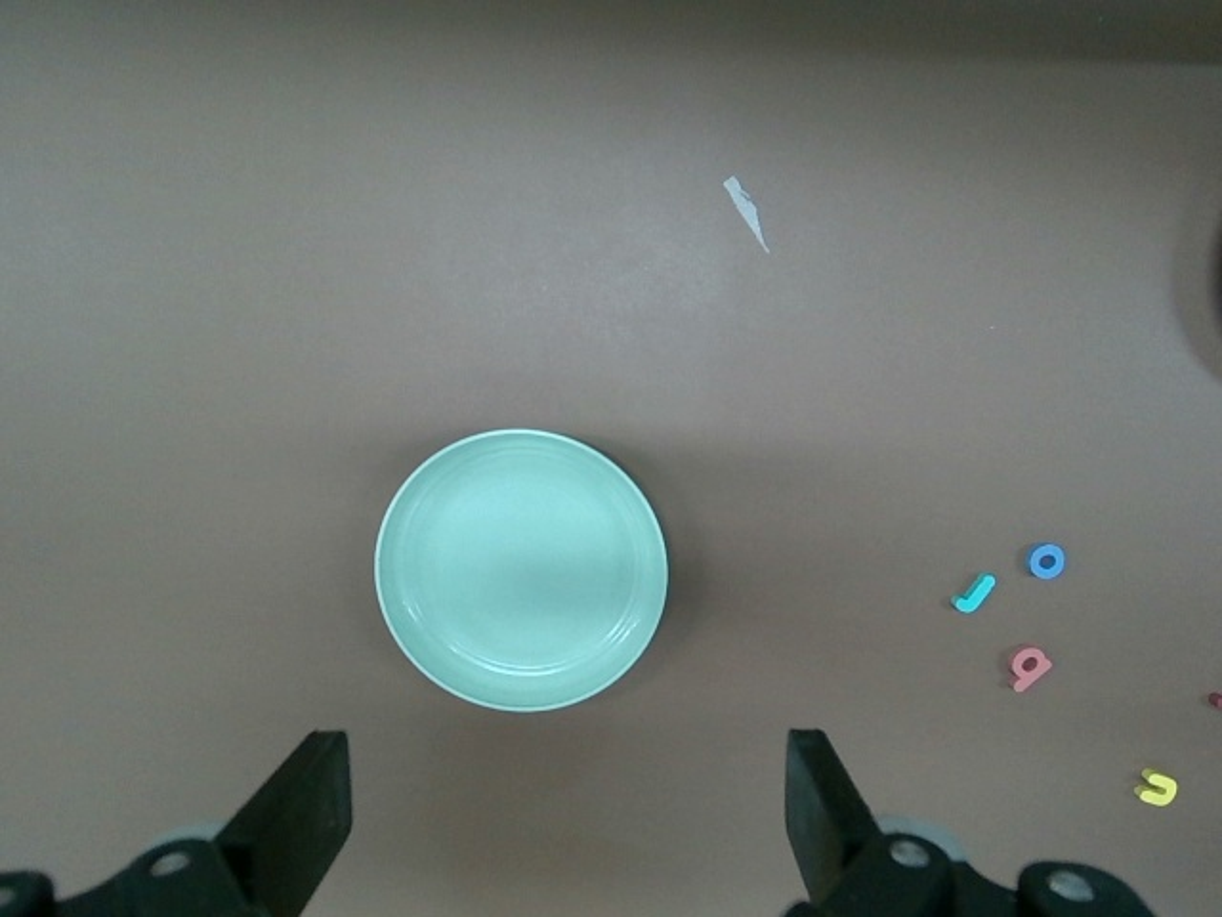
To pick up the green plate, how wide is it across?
The green plate is roughly 197 mm across.

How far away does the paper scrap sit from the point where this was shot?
In camera coordinates, the paper scrap has a depth of 483 mm.

